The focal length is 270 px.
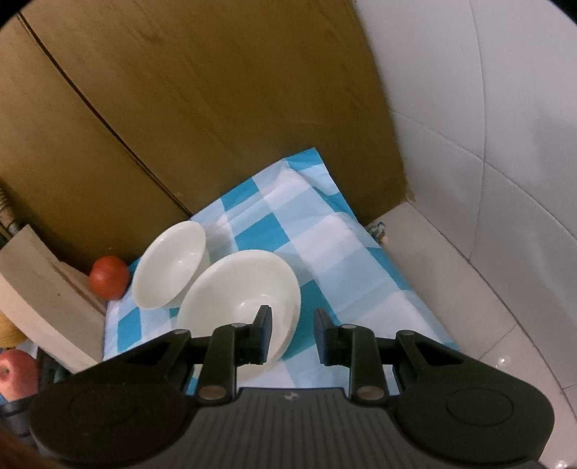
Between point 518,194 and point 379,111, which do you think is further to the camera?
point 379,111

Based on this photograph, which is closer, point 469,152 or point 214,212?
point 469,152

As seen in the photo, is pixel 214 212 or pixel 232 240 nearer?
pixel 232 240

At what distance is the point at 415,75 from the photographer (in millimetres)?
274

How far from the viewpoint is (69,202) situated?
0.968 ft

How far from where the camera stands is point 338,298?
21.6cm

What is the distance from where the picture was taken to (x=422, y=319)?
0.580 feet

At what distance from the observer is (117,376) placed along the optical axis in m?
0.054

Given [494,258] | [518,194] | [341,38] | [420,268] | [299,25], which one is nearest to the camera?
[518,194]

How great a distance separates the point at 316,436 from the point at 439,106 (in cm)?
37.4

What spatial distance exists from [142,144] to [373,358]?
35.5 cm

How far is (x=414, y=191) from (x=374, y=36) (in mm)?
322

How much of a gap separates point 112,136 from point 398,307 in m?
0.380

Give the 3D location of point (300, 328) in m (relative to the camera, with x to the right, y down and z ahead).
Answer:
(0.009, 0.062, 0.215)

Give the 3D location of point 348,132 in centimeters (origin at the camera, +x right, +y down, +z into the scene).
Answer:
(9.0, -18.7, 38.6)

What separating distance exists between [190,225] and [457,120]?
353 mm

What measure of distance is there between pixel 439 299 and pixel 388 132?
318mm

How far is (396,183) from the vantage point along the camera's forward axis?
0.501m

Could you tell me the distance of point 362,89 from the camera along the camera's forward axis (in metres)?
0.343

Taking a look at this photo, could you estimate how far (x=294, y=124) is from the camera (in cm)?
35.1

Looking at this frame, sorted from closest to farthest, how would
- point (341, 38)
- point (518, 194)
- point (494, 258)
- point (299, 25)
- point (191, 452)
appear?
point (191, 452), point (518, 194), point (299, 25), point (341, 38), point (494, 258)

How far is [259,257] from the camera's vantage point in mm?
220

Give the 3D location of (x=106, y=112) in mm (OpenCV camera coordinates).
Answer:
(-230, -174, 245)
